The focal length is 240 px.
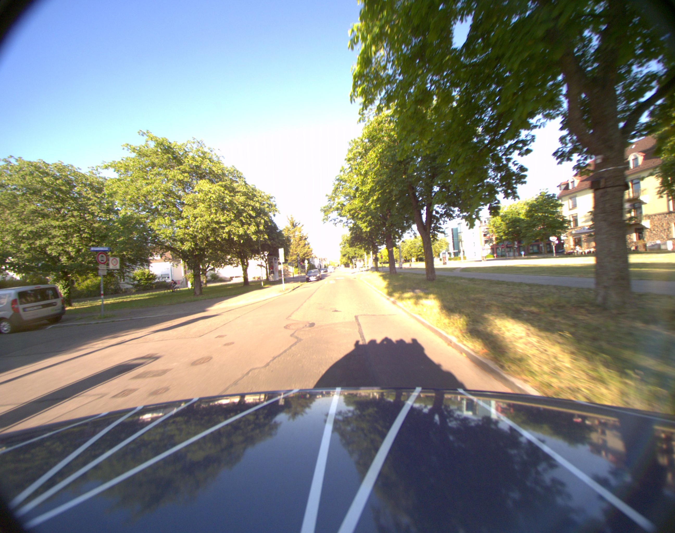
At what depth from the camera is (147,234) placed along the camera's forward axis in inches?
525

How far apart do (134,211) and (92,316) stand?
652 cm

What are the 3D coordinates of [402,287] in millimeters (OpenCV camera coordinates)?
(3606, 1033, 13507)

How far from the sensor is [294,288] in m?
20.7

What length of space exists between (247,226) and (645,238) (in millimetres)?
52743

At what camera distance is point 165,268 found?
64771 mm

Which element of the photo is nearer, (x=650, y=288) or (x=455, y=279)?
(x=650, y=288)

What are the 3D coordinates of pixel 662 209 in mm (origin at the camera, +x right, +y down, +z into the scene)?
(43037, -7942, 31485)

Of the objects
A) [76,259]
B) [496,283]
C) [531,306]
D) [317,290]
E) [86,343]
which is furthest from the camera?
[76,259]

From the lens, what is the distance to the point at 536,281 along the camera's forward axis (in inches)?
407

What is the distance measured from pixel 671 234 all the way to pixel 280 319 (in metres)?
51.1

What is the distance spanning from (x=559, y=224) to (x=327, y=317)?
4059cm

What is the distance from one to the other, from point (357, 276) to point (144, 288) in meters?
32.5

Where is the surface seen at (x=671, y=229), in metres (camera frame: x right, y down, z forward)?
(43.25, -5.13, 30.84)

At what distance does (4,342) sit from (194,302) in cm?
721

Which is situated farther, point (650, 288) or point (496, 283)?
point (496, 283)

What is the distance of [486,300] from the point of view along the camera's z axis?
25.5ft

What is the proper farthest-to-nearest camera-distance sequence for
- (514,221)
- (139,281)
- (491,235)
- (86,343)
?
(491,235), (514,221), (139,281), (86,343)

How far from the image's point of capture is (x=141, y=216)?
47.7 ft

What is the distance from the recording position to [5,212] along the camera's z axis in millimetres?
15488

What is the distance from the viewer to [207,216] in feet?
45.7

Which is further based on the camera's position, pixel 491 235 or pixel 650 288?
pixel 491 235

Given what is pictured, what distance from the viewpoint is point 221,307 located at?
42.8 ft
